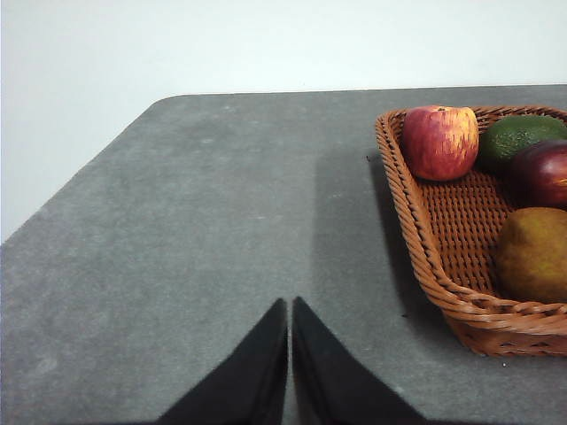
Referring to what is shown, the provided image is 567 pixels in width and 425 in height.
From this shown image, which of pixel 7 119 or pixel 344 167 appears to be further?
pixel 7 119

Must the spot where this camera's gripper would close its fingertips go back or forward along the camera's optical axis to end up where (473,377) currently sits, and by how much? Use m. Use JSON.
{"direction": "forward", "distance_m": 0.108}

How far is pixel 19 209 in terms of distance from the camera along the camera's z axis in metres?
0.840

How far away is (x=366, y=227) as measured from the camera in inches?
14.02

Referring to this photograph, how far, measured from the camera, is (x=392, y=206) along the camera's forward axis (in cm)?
38.4

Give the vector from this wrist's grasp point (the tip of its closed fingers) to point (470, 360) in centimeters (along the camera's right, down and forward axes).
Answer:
(10.6, 5.8, 11.7)

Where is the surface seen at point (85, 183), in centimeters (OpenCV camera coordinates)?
(-22.6, -3.3, 44.7)

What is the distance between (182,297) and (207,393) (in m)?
0.229

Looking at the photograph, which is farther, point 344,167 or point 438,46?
point 438,46

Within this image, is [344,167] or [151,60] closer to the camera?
[344,167]

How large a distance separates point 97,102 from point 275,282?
594mm

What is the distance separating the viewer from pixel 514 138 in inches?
14.55

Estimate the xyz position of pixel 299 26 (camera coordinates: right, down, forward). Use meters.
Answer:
(0.014, -0.302, 0.651)

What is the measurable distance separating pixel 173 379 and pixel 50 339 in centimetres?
9.4

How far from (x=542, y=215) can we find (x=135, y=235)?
0.316m

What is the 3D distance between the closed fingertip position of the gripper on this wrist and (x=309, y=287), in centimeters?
17.5

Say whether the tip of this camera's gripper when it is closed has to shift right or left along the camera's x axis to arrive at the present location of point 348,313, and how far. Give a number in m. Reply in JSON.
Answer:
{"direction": "right", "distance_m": 0.039}

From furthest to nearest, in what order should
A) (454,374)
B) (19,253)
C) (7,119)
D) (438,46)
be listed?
(7,119) → (438,46) → (19,253) → (454,374)

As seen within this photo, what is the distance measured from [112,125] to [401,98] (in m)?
0.517

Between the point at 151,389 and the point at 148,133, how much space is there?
0.424 m

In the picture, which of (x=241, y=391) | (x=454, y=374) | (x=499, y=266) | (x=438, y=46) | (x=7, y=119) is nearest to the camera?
(x=241, y=391)

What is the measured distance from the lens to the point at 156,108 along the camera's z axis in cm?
67.5

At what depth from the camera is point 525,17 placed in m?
0.635

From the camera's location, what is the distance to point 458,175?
0.377 metres

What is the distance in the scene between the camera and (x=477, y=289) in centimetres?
27.5

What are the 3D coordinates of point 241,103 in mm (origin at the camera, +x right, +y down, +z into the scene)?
(-82, -184, 673)

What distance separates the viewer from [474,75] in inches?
27.05
